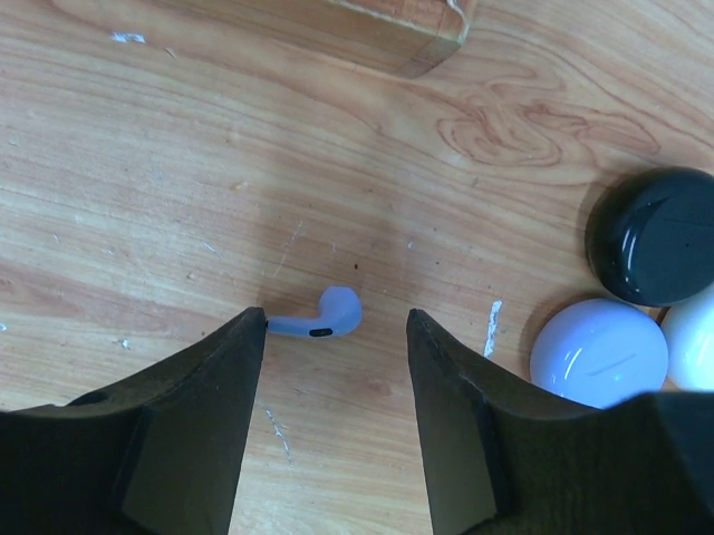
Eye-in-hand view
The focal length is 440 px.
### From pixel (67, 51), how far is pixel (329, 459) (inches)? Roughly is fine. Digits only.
6

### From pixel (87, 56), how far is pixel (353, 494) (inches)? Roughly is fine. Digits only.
7

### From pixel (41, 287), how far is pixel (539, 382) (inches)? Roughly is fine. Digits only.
7

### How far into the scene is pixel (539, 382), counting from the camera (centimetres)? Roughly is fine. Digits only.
16

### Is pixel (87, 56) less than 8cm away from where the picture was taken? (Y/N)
N

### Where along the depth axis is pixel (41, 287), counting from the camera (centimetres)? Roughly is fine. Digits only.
14

